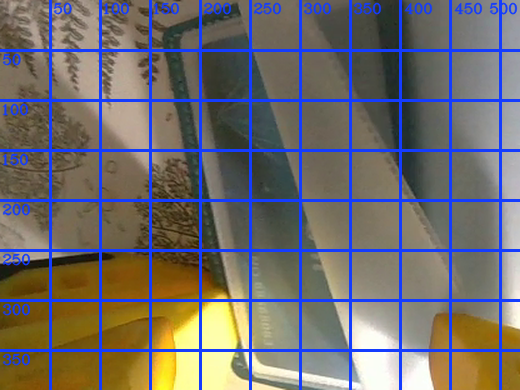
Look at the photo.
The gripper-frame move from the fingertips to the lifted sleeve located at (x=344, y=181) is 0.9 cm to the right, 2.1 cm up and 2.5 cm forward.
